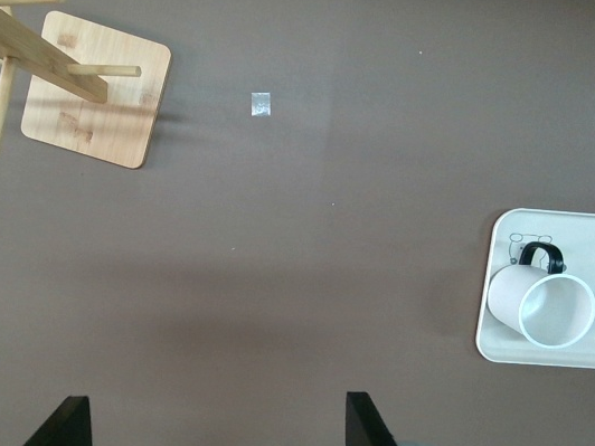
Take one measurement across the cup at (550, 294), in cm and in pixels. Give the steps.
Real size ≈ 9.2 cm
Opposite edges: (514, 329), (570, 275)
Apparent size = √((570 − 514)² + (329 − 275)²) = 78 px
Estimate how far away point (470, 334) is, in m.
0.615
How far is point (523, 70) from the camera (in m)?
0.564
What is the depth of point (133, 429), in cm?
62.5
